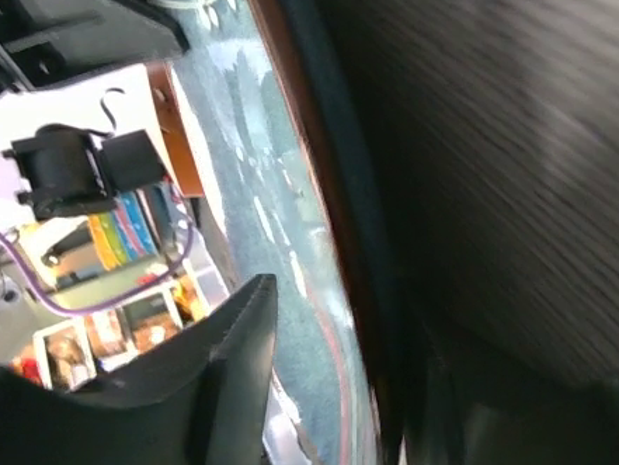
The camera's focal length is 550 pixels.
Could you check if the point at (236, 222) is closer to the camera than 190 mm?
Answer: nope
Tell me how far into the scene the point at (427, 323) sits, measured from the camera. Measure in mm.
Answer: roughly 104 mm
depth from camera for the point at (319, 328)
Measure in mm.
Answer: roughly 179 mm
need distance the point at (7, 41) to the point at (280, 247)
Measure in mm.
Answer: roughly 151 mm
I'd like the distance from the camera to the point at (7, 41). Measure in mm.
Answer: roughly 240 mm
Give the depth of the point at (618, 61) relative to the camera. Measure in mm.
Answer: roughly 65 mm
